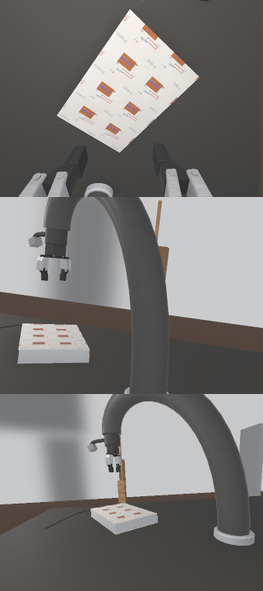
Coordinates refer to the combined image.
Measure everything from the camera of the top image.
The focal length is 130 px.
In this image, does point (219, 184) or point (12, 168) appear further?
point (219, 184)

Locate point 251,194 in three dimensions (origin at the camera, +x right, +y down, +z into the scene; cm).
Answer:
(40.9, 32.7, 44.8)

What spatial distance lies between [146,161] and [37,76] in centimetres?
34.8

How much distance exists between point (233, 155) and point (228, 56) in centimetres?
28.6

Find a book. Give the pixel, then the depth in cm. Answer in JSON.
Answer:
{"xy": [127, 85], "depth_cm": 25.0}

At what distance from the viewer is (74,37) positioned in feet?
0.809

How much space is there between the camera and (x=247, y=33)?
244mm

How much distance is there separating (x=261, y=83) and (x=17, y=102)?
57.12 inches

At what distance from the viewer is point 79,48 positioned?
10.03 inches

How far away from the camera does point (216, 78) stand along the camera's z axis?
280mm

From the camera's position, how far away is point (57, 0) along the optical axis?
0.733 ft

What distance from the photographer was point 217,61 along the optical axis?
26.5 centimetres

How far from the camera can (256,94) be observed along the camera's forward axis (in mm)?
295

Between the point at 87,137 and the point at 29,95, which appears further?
the point at 87,137

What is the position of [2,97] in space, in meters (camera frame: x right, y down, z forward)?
(-0.292, -0.002, 0.297)

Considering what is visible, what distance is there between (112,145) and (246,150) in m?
0.370

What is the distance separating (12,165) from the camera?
1.271ft

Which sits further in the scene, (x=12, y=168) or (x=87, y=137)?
(x=12, y=168)
